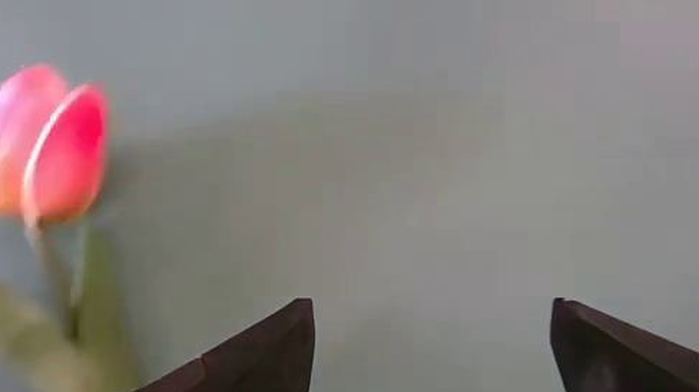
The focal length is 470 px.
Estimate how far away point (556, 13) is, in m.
0.233
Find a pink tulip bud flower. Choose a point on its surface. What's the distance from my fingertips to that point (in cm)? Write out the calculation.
Where the fingertips would meet: pixel (438, 318), depth ≈ 11.0 cm
Pink tulip bud flower: pixel (33, 155), depth ≈ 13.5 cm
Ahead = object depth − fingertip depth = 13.5 − 11.0 = 2.5 cm
Right of the fingertips ≈ -11.6 cm
Down from the fingertips ≈ -4.3 cm
Straight-line distance = √(ahead² + right² + down²) = √(2.5² + (-11.6)² + (-4.3)²) = 12.6 cm
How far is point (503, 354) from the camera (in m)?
0.199
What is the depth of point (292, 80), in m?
0.190
